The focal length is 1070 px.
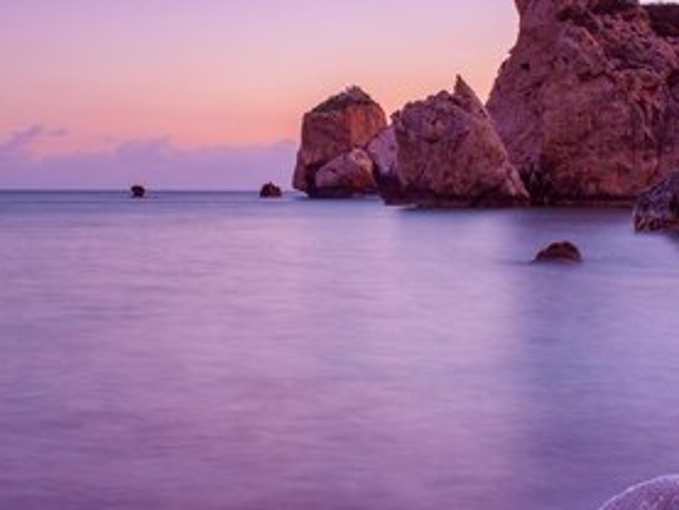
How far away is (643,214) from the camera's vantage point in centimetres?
4149

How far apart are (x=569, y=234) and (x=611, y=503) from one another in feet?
122

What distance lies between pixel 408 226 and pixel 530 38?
109 ft

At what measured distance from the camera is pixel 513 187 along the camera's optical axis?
2784 inches

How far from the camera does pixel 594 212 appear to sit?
213 feet

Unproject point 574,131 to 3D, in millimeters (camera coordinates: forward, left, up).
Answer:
(72995, -16182, 8511)

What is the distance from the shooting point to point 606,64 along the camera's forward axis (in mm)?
72739

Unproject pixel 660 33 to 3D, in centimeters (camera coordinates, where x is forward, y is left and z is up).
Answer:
(7863, -2386, 1648)

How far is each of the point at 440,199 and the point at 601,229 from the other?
2873 centimetres

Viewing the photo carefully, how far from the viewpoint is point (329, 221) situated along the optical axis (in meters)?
60.8

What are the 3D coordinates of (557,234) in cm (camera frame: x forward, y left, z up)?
(4177, -857, 83)

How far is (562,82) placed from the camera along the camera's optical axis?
7323 centimetres

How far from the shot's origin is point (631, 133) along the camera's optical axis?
7131 centimetres

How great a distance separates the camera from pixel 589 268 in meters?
25.7

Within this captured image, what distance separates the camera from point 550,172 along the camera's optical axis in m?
75.5

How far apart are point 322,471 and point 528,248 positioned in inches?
1087
